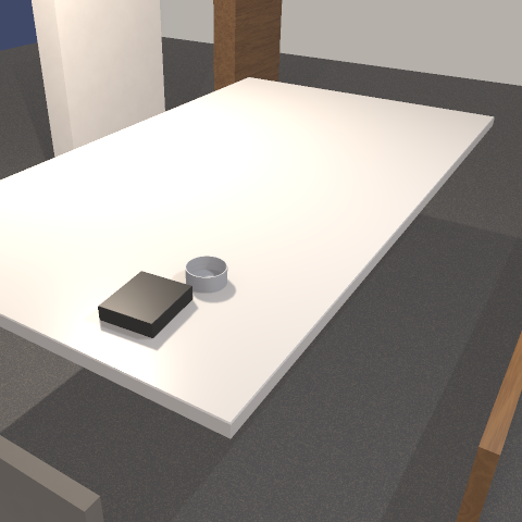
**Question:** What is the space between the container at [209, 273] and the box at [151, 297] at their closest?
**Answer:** about 23 mm

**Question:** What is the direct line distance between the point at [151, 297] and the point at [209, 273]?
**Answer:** about 149 mm

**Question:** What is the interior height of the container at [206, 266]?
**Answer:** about 28 mm

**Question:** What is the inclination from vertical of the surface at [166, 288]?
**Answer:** about 90°

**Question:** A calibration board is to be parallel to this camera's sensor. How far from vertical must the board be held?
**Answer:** about 31°

